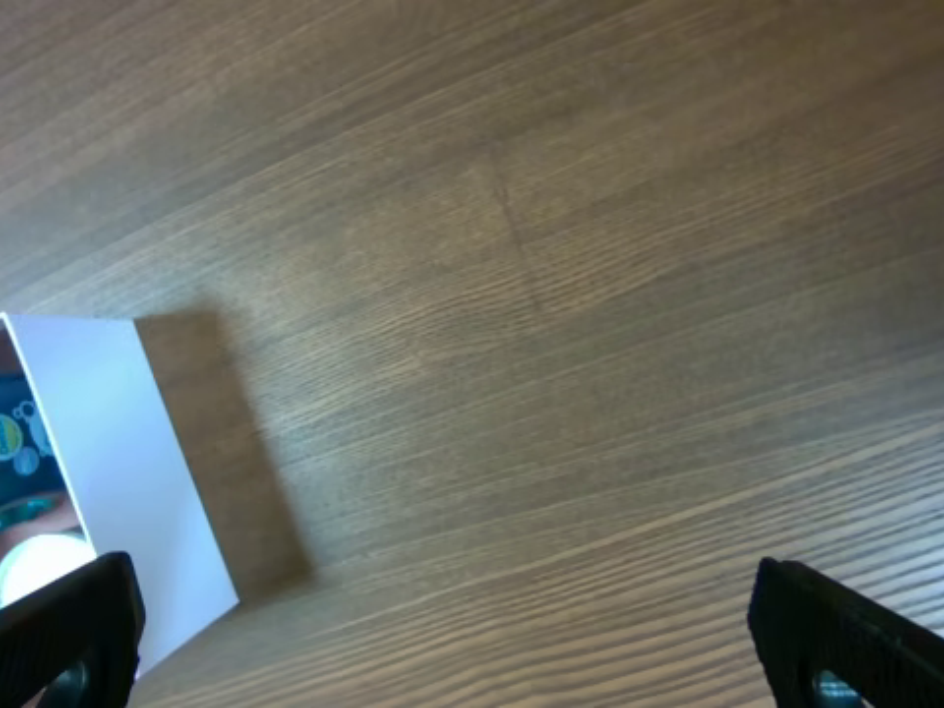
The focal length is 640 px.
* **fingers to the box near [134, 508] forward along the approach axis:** 0.199 metres
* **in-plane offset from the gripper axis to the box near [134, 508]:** left by 0.175 metres, down by 0.144 metres
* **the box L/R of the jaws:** left
